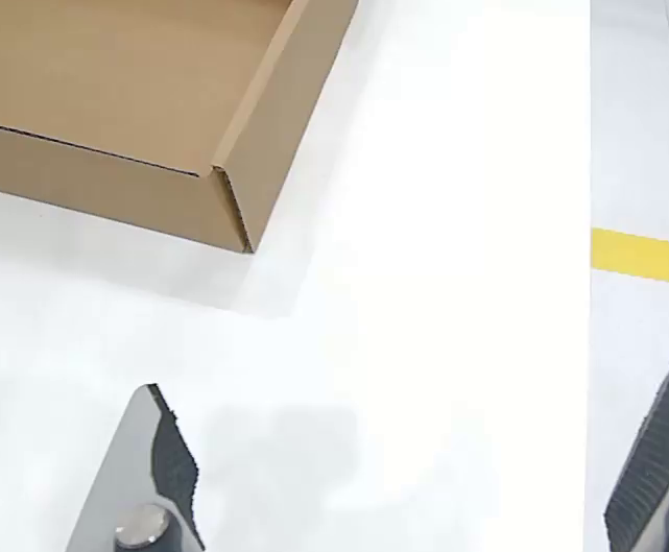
point <50, 233> depth from viewpoint (millimetres)	297
dist point <520, 156> to point <6, 455> (millimetres)	314
range to point <6, 455> (millimetres)	247
